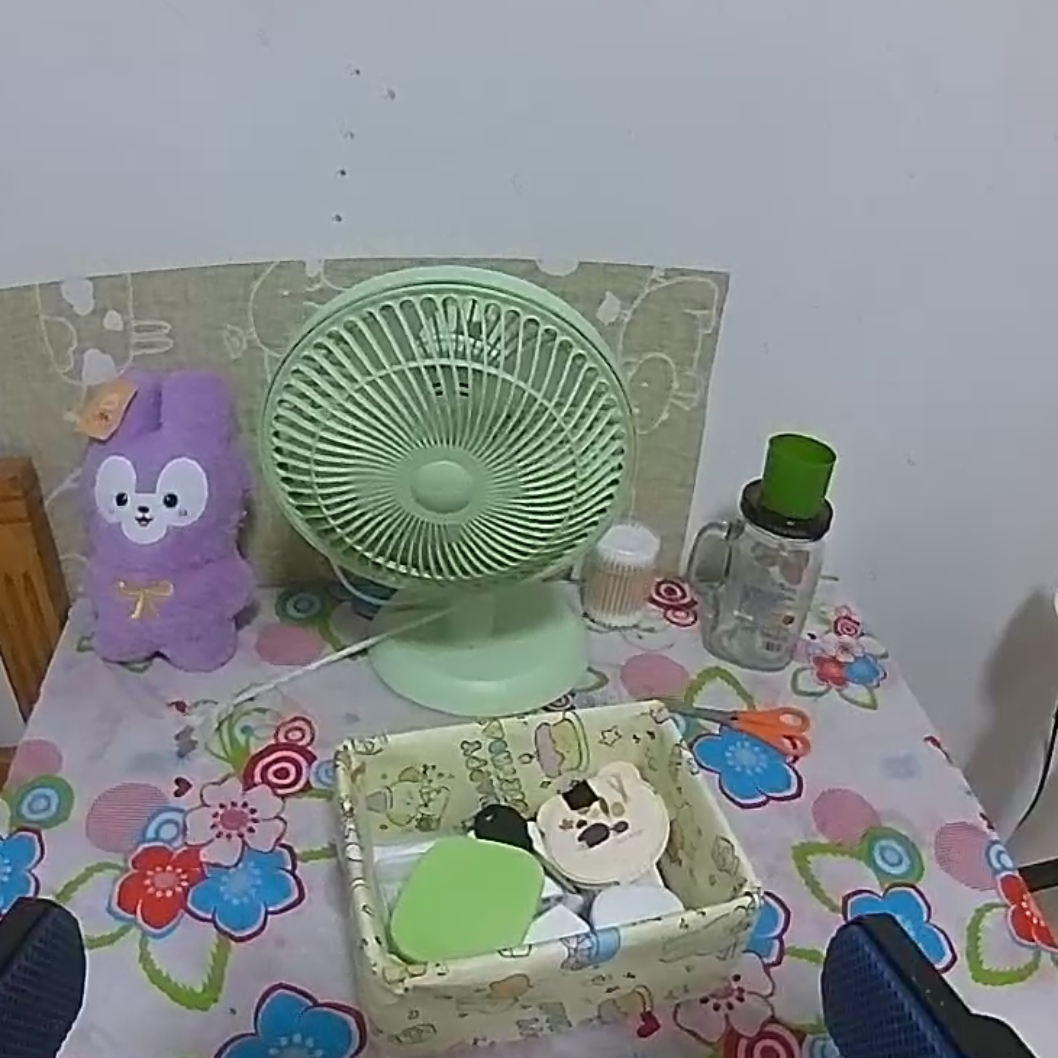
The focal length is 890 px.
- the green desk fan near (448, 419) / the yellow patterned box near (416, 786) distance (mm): 208
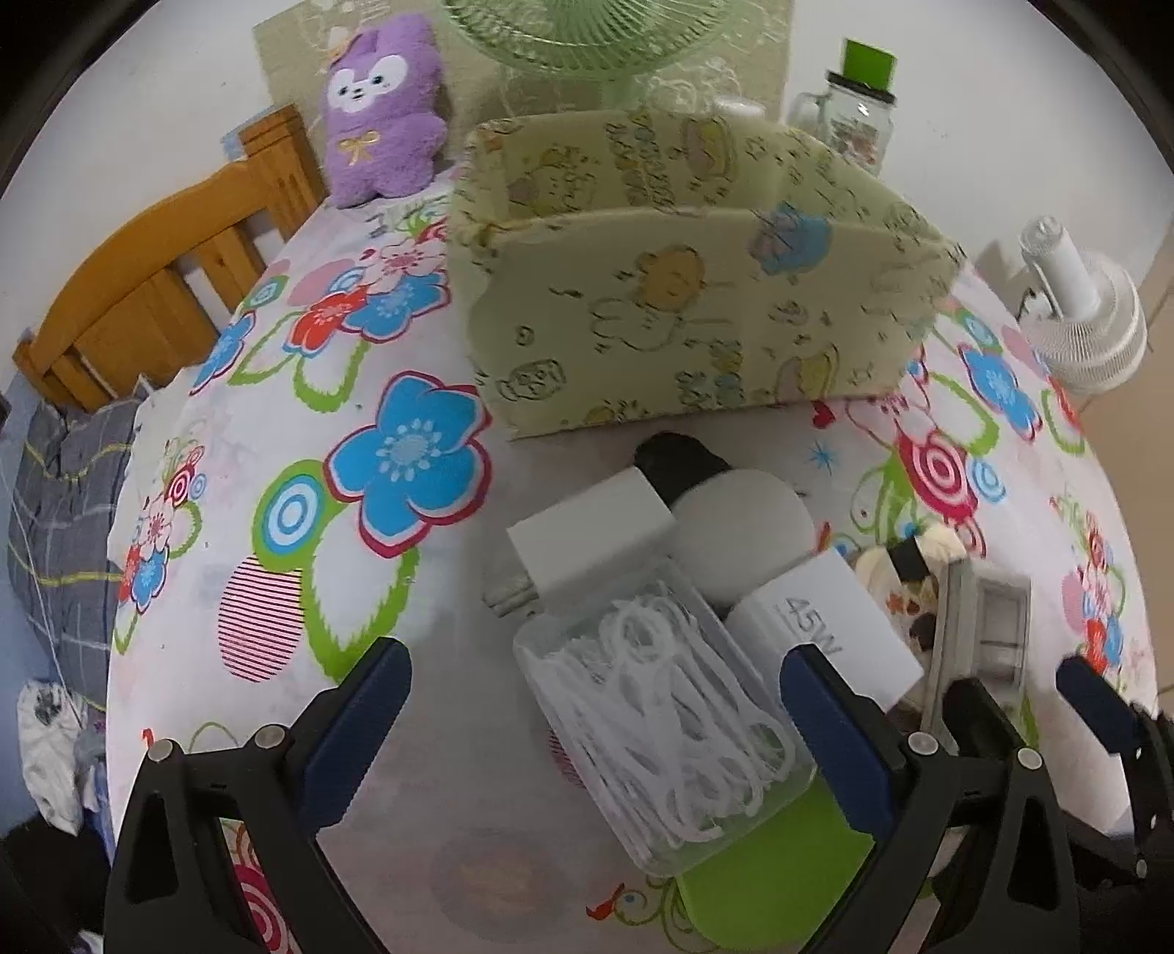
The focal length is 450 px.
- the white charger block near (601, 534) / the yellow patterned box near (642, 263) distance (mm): 79
